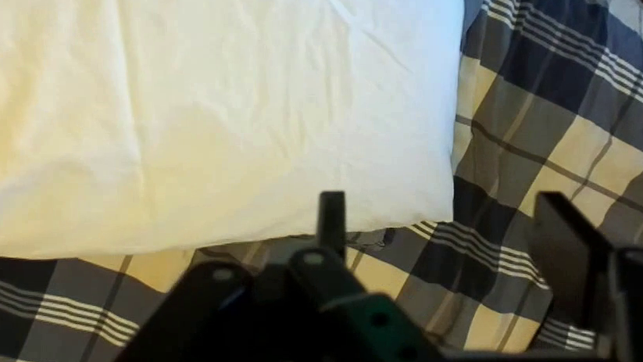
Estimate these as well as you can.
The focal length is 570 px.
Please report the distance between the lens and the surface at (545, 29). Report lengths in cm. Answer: That's 74.3 cm.
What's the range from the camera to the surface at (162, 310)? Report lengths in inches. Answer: Roughly 4.2 in.
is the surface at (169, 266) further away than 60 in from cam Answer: No.
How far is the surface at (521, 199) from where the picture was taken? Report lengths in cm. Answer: The depth is 82.3 cm.
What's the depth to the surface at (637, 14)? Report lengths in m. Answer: 0.838 m or so.
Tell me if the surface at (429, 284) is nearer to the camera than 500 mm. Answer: No.
